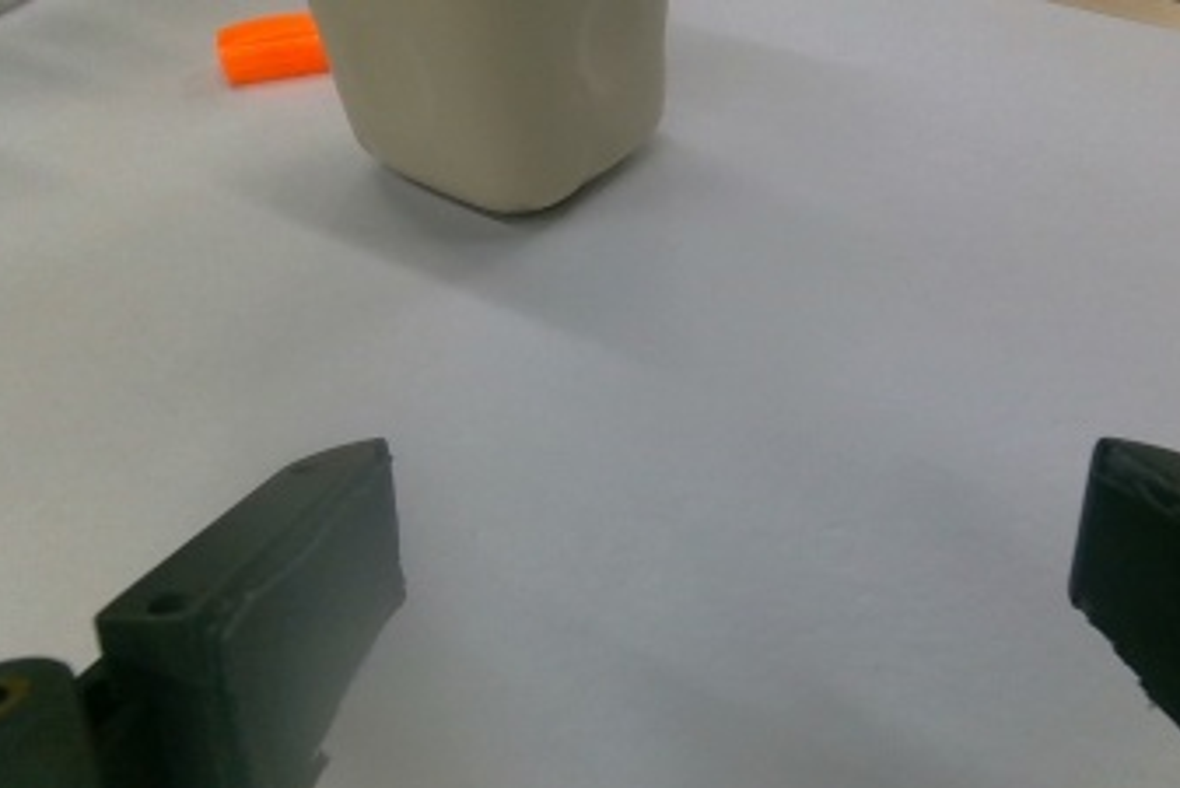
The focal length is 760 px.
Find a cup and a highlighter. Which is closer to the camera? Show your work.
Cup: pixel (495, 85), depth ≈ 19.2 cm
Highlighter: pixel (274, 47), depth ≈ 28.1 cm
Comparison: 19.2 < 28.1
Closer: cup
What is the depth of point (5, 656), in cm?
13.7
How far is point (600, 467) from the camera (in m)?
0.167
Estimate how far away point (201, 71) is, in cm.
29.2
